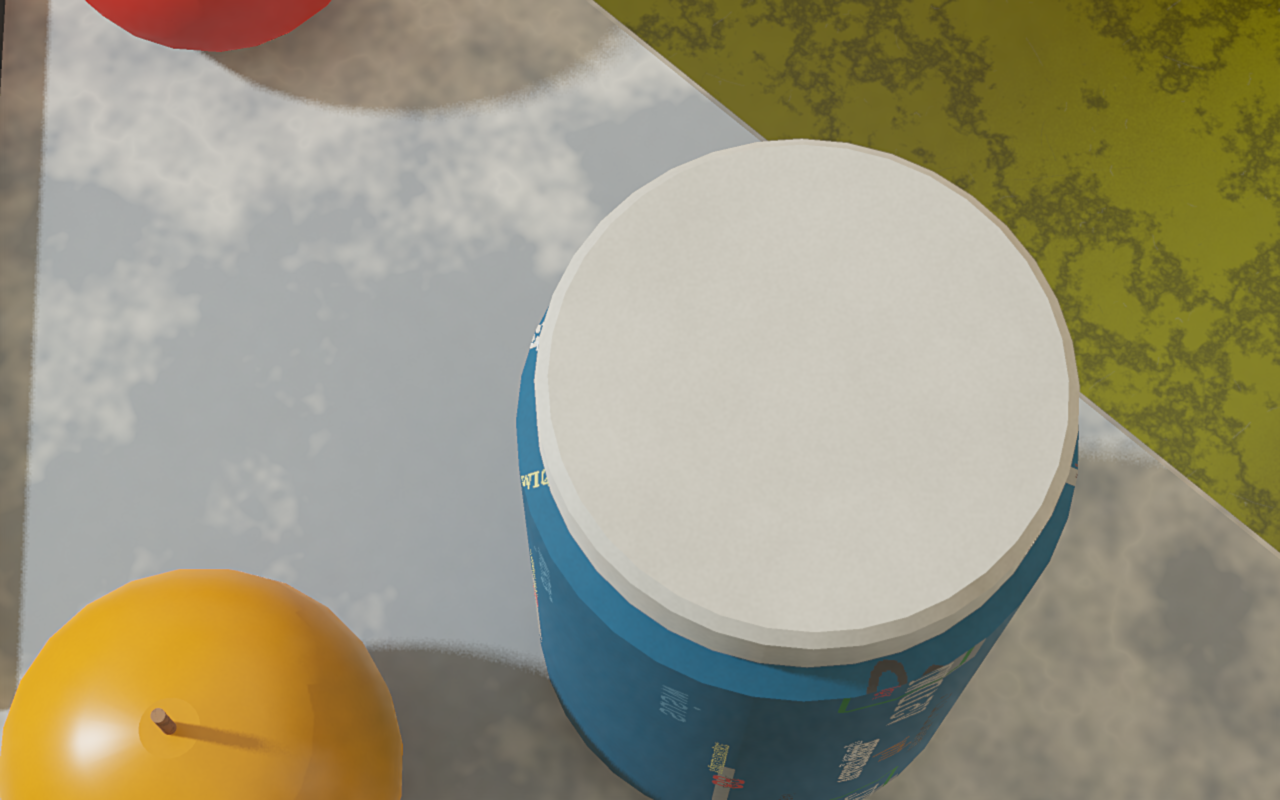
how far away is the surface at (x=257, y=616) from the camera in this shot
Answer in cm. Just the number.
39.3

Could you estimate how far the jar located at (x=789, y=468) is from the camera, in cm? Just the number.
32.1

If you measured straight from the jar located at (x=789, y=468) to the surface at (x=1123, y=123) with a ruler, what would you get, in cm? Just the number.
120.7

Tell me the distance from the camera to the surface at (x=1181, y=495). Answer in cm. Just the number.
46.7

